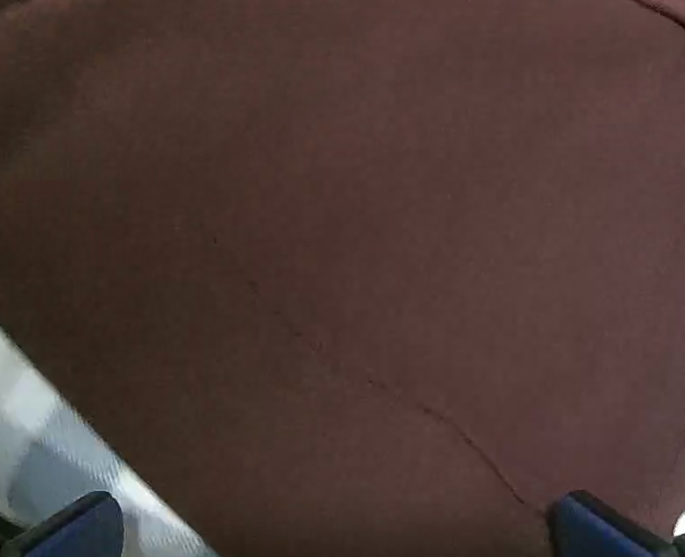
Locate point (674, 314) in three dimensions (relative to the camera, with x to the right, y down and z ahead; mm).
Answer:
(98, 9, 180)

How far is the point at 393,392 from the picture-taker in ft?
0.542

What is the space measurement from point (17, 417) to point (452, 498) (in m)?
0.120

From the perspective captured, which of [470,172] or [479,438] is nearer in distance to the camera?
[479,438]

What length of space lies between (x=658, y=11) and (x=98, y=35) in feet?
0.754

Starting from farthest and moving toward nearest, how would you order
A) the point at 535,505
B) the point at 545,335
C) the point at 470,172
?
the point at 470,172, the point at 545,335, the point at 535,505

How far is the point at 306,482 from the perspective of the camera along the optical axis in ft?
0.506

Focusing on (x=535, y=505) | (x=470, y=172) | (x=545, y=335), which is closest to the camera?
(x=535, y=505)

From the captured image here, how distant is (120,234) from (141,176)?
0.019 metres

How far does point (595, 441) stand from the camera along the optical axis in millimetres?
158

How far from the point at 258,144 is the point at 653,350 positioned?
0.128 meters

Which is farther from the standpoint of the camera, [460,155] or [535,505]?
[460,155]

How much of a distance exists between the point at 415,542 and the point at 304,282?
7.3cm

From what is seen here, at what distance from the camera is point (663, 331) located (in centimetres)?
17.7

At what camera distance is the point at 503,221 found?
0.628 feet

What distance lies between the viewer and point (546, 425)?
0.527 feet

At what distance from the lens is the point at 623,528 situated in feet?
0.331

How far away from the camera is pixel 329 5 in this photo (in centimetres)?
22.0

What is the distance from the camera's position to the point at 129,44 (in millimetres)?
199

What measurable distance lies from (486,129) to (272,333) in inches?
3.81

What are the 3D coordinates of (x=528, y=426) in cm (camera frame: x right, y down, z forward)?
(4.7, 3.7, 16.1)

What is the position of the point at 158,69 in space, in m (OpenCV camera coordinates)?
(-0.057, -0.067, 0.198)
